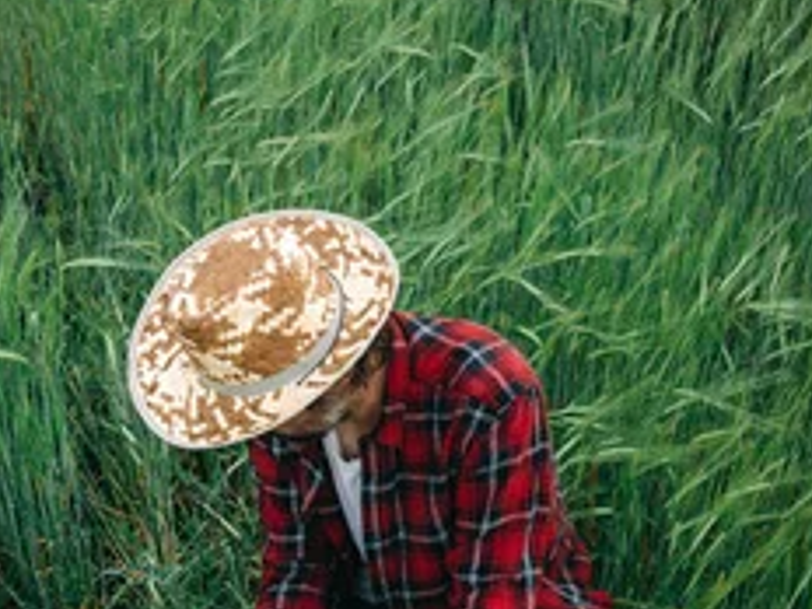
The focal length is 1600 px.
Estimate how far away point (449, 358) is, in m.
2.004
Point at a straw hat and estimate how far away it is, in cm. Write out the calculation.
Pixel: (257, 323)
Edges: (138, 411), (376, 236)
Size in the image = √((376 - 138)² + (411 - 236)²) = 295 px
Physical size ≈ 35.3 cm
Distance = focal length × physical size / size in the image = 1600 × 35.3 / 295 = 191.5 cm
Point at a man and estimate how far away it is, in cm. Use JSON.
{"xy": [369, 512], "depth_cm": 213.2}
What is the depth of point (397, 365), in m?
2.033
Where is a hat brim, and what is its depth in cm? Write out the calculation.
Pixel: (257, 414)
Edges: (141, 414), (390, 250)
Size in the image = √((390 - 141)² + (414 - 250)²) = 298 px
Physical size ≈ 36.5 cm
Distance = focal length × physical size / size in the image = 1600 × 36.5 / 298 = 196.0 cm
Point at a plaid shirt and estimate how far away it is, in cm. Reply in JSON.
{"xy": [432, 526], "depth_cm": 212.2}
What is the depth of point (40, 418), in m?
2.686
